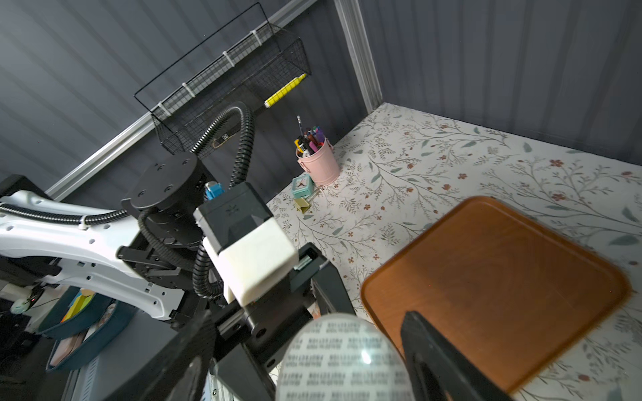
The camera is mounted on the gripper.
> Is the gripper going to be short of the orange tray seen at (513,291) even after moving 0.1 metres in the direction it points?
Yes.
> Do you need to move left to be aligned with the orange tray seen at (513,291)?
No.
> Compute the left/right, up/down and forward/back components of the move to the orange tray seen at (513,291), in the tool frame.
0.298 metres right, then 0.177 metres down, then 0.178 metres forward.
